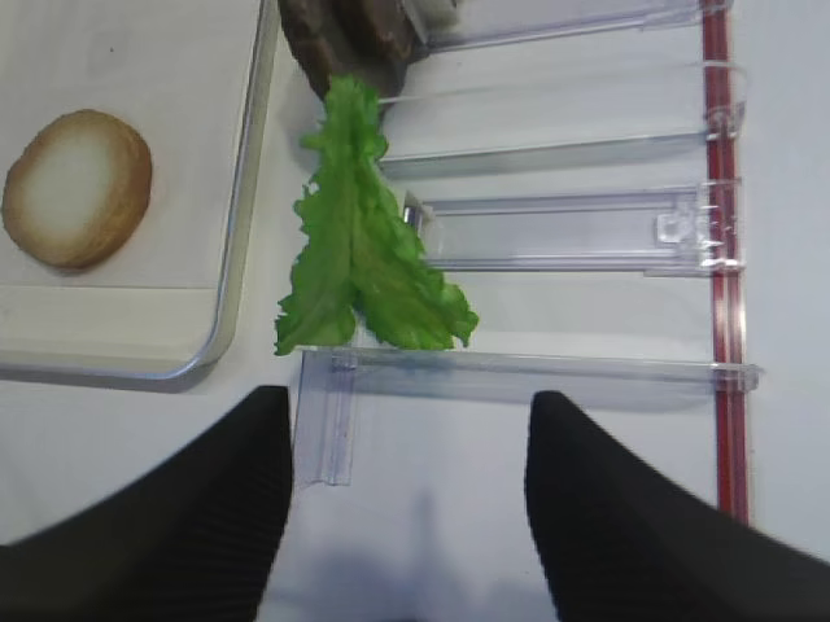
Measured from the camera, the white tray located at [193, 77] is 0.371 metres away.
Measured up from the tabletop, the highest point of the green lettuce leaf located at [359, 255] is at 0.103 metres.
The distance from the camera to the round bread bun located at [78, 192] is 0.354 metres.
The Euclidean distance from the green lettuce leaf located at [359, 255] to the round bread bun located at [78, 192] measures 0.202 metres.
